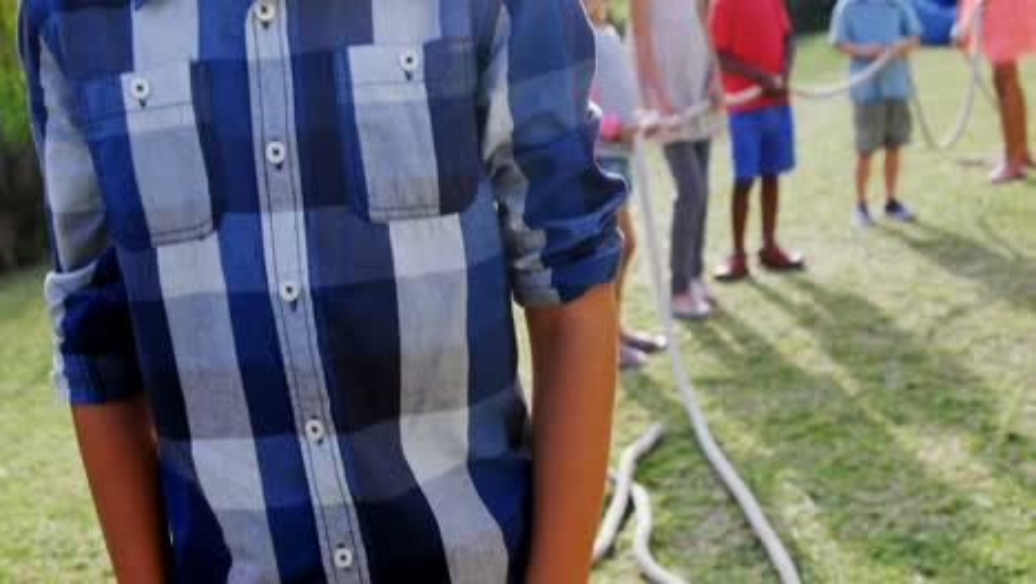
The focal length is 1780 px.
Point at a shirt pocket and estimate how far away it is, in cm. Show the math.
Position in the image: (408, 129)
Edges: (406, 45), (410, 217)
Apparent span = sqrt((410 - 406)^2 + (217 - 45)^2) = 172 px
Physical span: about 10.6 cm
Distance = focal length * physical span / apparent span = 1780 * 10.6 / 172 = 109.7 cm
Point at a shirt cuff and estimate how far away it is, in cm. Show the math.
Position in the image: (94, 379)
Edges: (52, 377), (140, 379)
Apparent span = sqrt((140 - 52)^2 + (379 - 377)^2) = 88 px
Physical span: about 5.7 cm
Distance = focal length * physical span / apparent span = 1780 * 5.7 / 88 = 115.3 cm
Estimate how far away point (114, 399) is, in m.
1.15
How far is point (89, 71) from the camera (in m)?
1.10
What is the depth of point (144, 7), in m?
1.09
